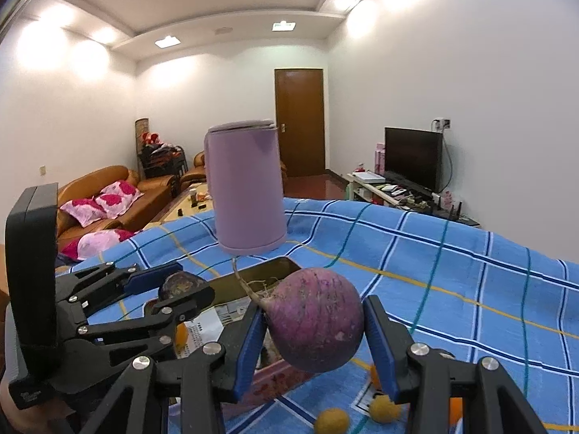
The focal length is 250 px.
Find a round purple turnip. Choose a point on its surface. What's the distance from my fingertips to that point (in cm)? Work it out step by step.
Where the fingertips would meet: pixel (315, 305), depth ≈ 12.9 cm
Round purple turnip: pixel (314, 309), depth ≈ 9.7 cm
Ahead = object depth - fingertip depth = 9.7 - 12.9 = -3.2 cm
Right of the fingertips ≈ -0.1 cm
Down from the fingertips ≈ -0.7 cm
Distance = √(ahead² + right² + down²) = √((-3.2)² + (-0.1)² + (-0.7)²) = 3.3 cm
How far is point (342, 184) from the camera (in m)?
3.869
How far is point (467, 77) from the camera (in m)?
1.158
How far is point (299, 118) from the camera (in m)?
4.042
